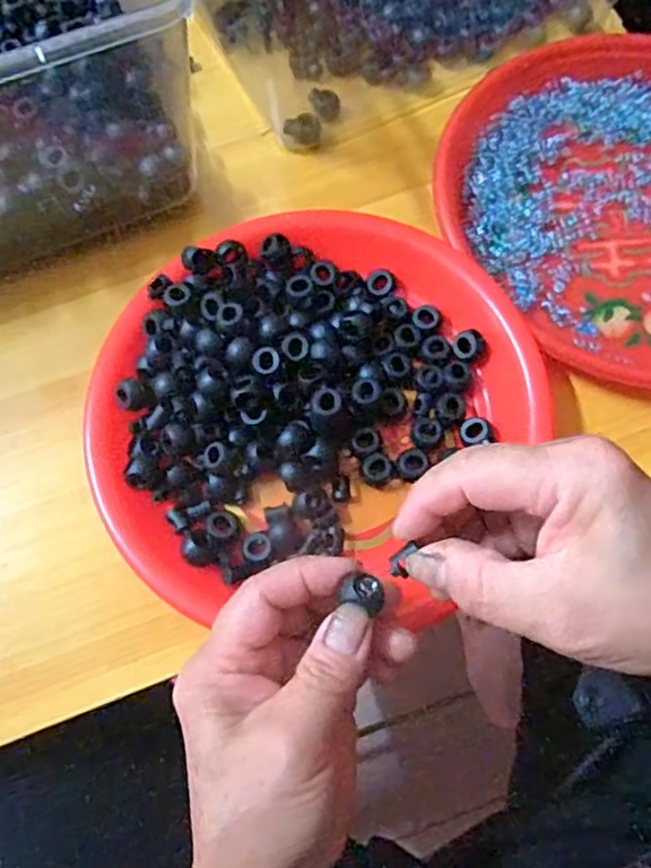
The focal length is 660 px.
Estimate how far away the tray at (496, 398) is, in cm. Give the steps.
Opposite edges: (83, 418), (556, 418)
True size ≈ 24.6 cm
Size in pixels = 556 - 83 = 473 px
Depth = focal length × true size / size in pixels = 660 × 24.6 / 473 = 34.3 cm
